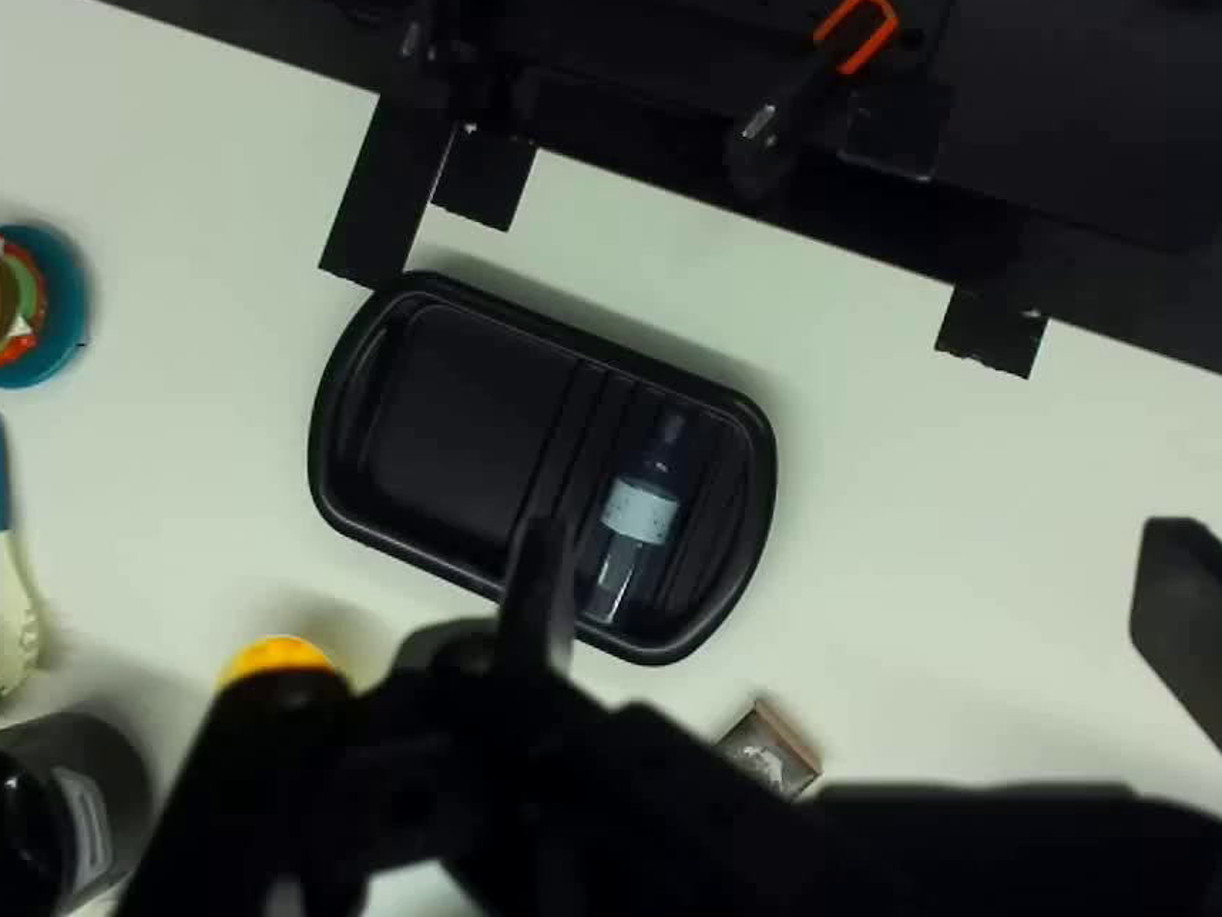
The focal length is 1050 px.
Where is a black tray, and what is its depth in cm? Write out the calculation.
Pixel: (487, 410)
Edge pixels: (322, 383), (758, 555)
Apparent size = √((758 − 322)² + (555 − 383)²) = 469 px
Real size ≈ 25.6 cm
Distance from the camera = focal length × real size ÷ apparent size = 1050 × 25.6 ÷ 469 = 57.3 cm
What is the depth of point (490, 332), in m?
0.592
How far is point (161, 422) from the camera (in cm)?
62.6
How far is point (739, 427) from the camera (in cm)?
54.4
